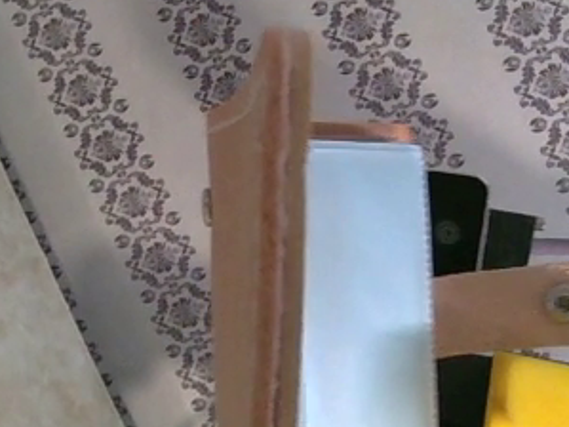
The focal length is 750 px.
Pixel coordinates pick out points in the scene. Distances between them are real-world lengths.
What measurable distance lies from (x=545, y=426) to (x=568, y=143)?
55.7cm

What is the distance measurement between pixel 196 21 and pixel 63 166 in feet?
0.631

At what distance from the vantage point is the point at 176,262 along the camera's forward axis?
0.730 meters

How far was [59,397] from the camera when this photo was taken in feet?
1.917

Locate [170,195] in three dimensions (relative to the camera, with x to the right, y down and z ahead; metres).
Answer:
(-0.111, -0.018, 0.724)

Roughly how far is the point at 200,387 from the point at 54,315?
17.9 centimetres

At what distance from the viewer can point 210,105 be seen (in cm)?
71.0

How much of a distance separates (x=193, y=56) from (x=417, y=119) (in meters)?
0.218

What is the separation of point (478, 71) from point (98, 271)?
0.408 m

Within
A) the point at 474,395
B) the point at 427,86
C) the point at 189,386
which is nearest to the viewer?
the point at 474,395

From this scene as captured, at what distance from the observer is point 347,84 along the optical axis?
27.35 inches

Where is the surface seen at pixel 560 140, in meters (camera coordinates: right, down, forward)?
(0.247, -0.066, 0.682)

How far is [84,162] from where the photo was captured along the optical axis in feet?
2.386

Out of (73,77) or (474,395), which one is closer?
(474,395)

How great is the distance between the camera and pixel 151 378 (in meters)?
0.743

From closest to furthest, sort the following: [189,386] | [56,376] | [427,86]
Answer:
[56,376] < [427,86] < [189,386]

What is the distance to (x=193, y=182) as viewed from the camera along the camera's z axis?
72.0cm

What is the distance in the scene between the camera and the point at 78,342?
0.650 metres

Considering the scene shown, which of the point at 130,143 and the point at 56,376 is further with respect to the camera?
the point at 130,143

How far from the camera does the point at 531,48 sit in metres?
0.675

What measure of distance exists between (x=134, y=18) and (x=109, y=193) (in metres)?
0.170

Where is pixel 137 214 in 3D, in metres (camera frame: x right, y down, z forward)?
(-0.144, 0.001, 0.728)

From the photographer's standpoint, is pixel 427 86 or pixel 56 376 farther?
pixel 427 86
